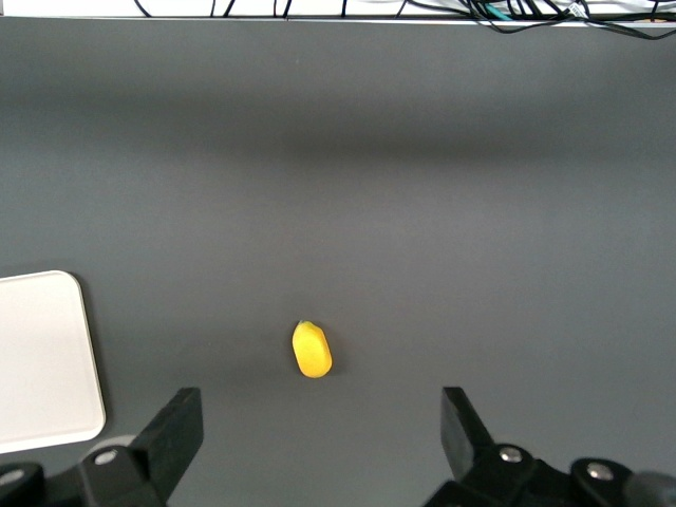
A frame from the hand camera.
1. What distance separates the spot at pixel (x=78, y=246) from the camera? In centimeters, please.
59.8
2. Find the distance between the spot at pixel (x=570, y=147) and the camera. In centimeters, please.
58.1
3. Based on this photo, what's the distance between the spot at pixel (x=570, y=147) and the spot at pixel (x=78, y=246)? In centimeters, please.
70.2
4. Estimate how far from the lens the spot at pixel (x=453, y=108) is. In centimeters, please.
57.3
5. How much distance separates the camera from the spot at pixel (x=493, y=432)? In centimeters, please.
68.0
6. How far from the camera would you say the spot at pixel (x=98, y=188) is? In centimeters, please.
58.7
